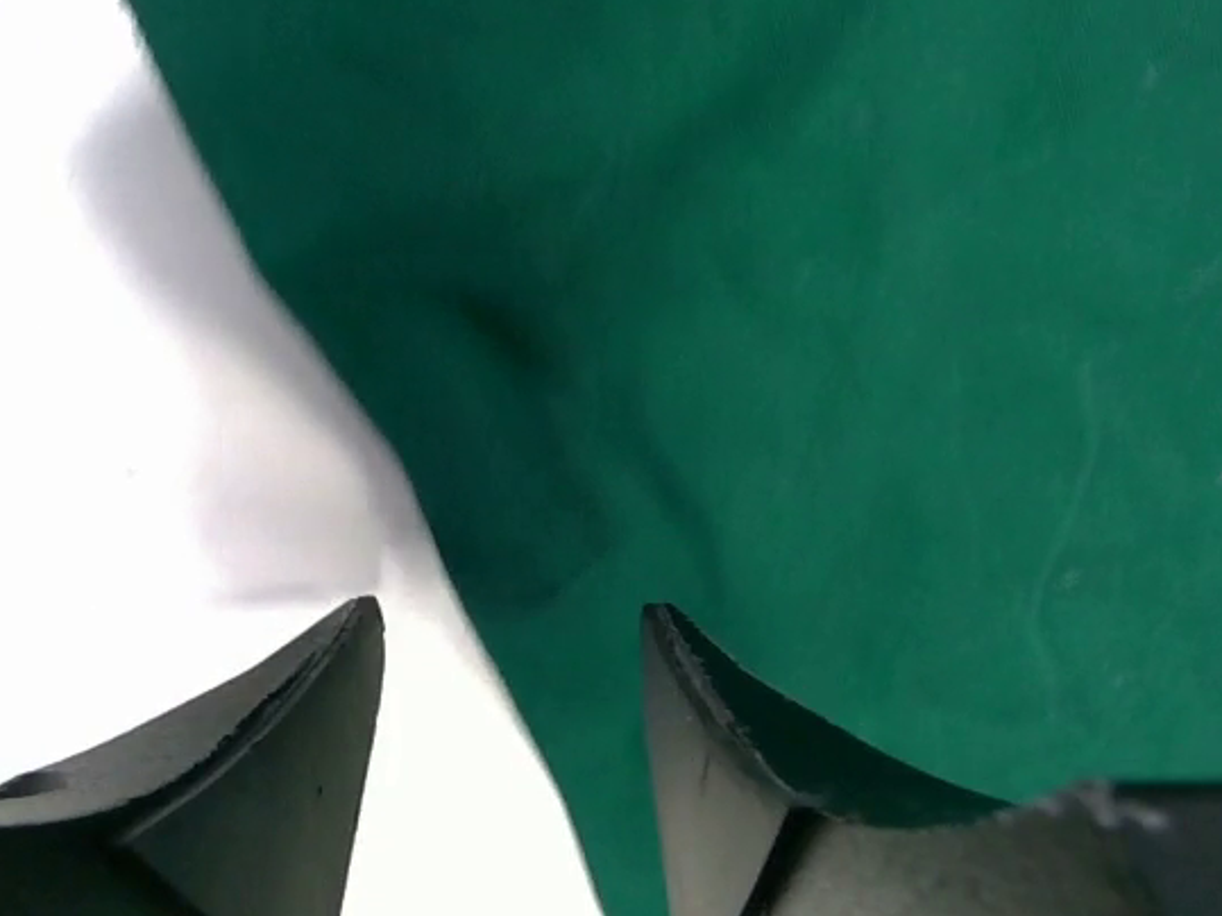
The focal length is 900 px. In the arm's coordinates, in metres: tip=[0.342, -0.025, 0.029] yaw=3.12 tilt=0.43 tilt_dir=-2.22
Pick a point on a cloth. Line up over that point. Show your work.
Cloth: at (812, 304)
Spot straight below the gripper: (494, 566)
Error right in the picture ≈ 0.055 m
Error up in the picture ≈ 0.045 m
Picture right, in the arm's axes = (cos(yaw), sin(yaw)) = (cos(3.12), sin(3.12)) = (-1.000, 0.022)
Picture up, in the arm's axes = (-sin(yaw), cos(yaw)) = (-0.022, -1.000)
Move = error right × picture right + error up × picture up = 0.055 × (-1.000, 0.022) + 0.045 × (-0.022, -1.000) = (-0.056, -0.044) m
New position = tip + move = (0.342, -0.025) + (-0.056, -0.044) = (0.286, -0.069) m
Distance to move = √((-0.056)² + (-0.044)²) = 0.071 m
Lined up to begin with (within 0.02 m)? 0.071 ≥ 0.02, so no
